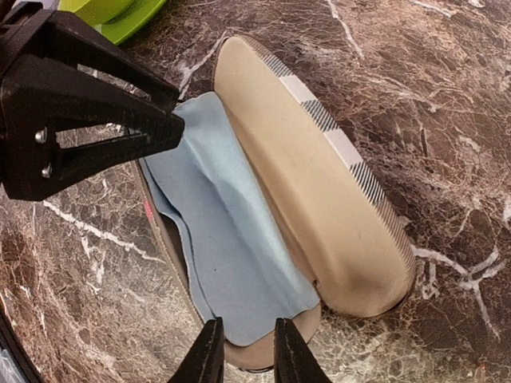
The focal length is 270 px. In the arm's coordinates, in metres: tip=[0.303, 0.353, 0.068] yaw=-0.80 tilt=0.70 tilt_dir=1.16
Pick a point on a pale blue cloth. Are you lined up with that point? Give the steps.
Pale blue cloth: pixel (247, 282)
Going straight down, the gripper lands at: (266, 314)
Gap right in the picture ~ -0.009 m
Gap up in the picture ~ 0.015 m
Picture right, in the arm's axes = (cos(yaw), sin(yaw)) = (cos(-0.80), sin(-0.80)) = (0.697, -0.717)
Picture up, in the arm's axes = (-sin(yaw), cos(yaw)) = (0.717, 0.697)
Move = gap right * picture right + gap up * picture up = -0.009 * (0.697, -0.717) + 0.015 * (0.717, 0.697) = (0.004, 0.017) m
New position = tip + move = (0.303, 0.353) + (0.004, 0.017) = (0.307, 0.370) m
Length of the move = sqrt(0.004**2 + 0.017**2) = 0.017 m
Lined up (within 0.02 m)? 0.017 < 0.02, so yes
